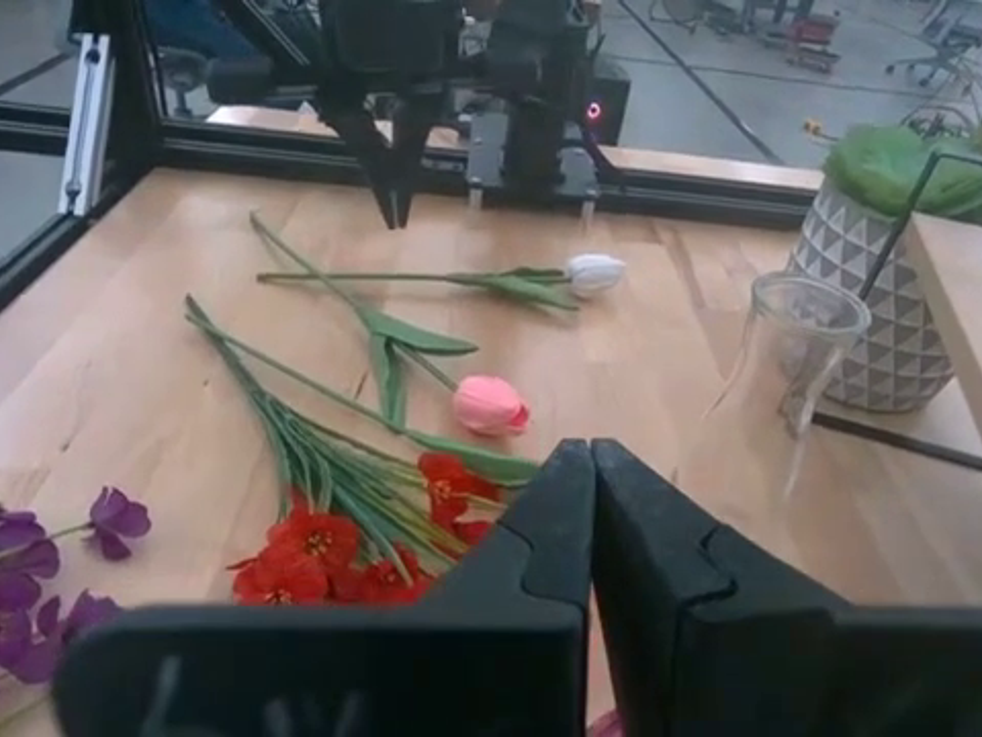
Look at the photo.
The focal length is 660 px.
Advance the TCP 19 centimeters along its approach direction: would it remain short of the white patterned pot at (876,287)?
Yes
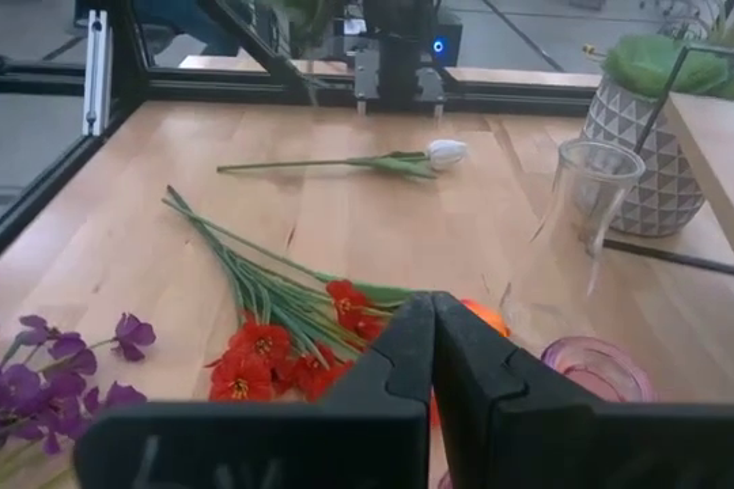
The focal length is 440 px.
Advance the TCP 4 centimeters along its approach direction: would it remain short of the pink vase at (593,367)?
No
